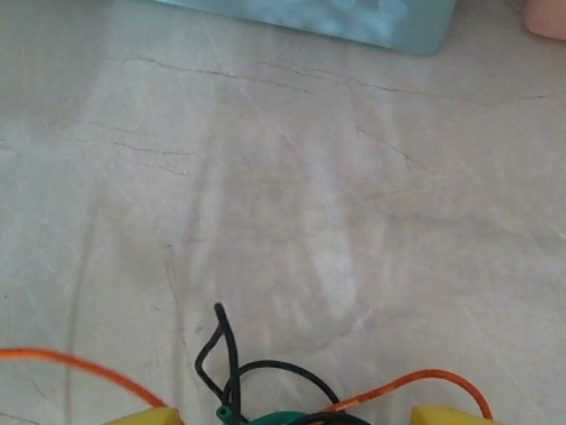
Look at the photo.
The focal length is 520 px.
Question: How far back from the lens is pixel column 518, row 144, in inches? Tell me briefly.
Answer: In this image, the depth of pixel column 518, row 144 is roughly 6 in.

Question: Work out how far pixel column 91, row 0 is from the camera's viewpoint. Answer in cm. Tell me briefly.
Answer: From the lens, pixel column 91, row 0 is about 19 cm away.

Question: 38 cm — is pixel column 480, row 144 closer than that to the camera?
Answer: Yes

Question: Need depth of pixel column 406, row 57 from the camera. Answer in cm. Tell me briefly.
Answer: Pixel column 406, row 57 has a depth from the camera of 17 cm.

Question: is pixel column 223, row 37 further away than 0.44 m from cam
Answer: No

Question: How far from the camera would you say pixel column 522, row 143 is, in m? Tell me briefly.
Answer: The camera sees pixel column 522, row 143 at a depth of 0.15 m.

